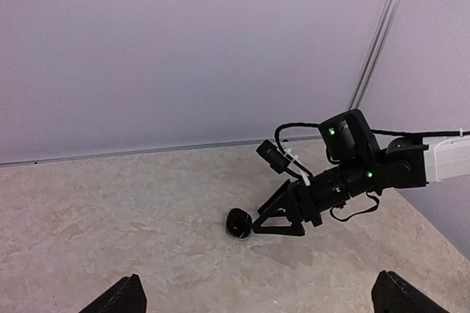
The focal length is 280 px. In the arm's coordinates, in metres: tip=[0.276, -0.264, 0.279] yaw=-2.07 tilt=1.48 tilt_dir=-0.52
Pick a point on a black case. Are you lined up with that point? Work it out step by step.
Black case: pixel (238, 223)
Where the gripper would land if it went straight down: below the image
Offset right in the image ≈ 0.037 m
Offset up in the image ≈ 0.280 m
Image right, in the arm's axes = (cos(yaw), sin(yaw)) = (cos(-2.07), sin(-2.07)) = (-0.479, -0.878)
Image up, in the arm's axes = (-sin(yaw), cos(yaw)) = (0.878, -0.479)
Move = offset right · image right + offset up · image up = 0.037 · (-0.479, -0.878) + 0.280 · (0.878, -0.479) = (0.228, -0.167) m
Target = tip + move = (0.276, -0.264) + (0.228, -0.167) = (0.504, -0.431) m
Length of the move = √(0.228² + (-0.167)²) = 0.283 m
Lined up (within 0.02 m)? 0.283 ≥ 0.02, so no
